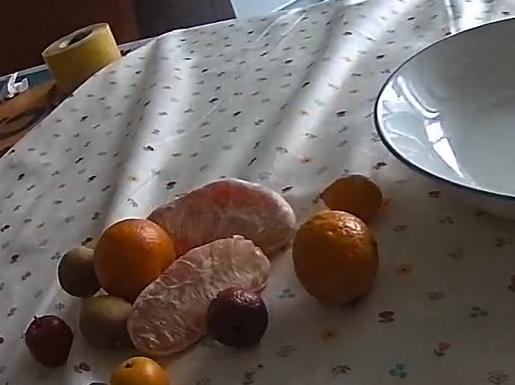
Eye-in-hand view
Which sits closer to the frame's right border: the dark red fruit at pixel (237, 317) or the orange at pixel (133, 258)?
The dark red fruit
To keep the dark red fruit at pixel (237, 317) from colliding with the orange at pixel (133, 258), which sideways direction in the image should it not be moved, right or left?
Left
